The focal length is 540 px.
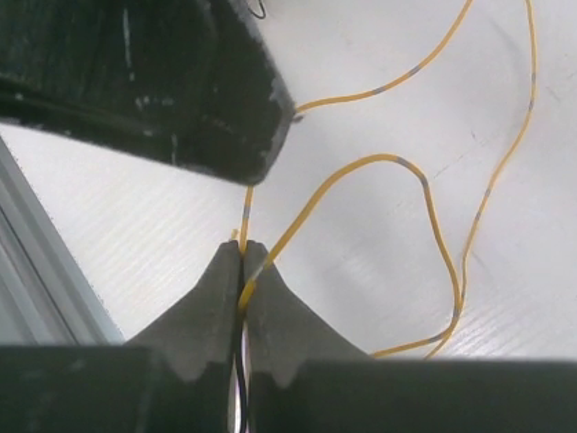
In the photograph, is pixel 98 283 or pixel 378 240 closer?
pixel 378 240

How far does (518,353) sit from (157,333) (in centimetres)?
22.9

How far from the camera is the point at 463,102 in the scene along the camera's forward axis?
0.953ft

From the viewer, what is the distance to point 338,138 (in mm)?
301

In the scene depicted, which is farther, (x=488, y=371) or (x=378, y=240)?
(x=378, y=240)

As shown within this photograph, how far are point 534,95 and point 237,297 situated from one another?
9.20 inches

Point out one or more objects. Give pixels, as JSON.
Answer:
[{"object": "thin yellow cable", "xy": [426, 190]}]

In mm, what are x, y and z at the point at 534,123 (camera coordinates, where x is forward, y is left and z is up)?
(282, -125, 48)

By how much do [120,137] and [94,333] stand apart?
11.21 inches

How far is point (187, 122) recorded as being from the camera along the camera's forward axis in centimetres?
6.3

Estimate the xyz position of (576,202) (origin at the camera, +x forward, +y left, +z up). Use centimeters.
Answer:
(27.3, -14.0, 0.7)

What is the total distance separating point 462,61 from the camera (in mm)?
294

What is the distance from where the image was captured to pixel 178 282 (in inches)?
12.12

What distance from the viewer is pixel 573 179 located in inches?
10.82

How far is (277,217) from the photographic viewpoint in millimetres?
302

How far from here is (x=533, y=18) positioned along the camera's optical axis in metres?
0.29

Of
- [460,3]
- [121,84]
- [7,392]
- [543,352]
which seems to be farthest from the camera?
[460,3]
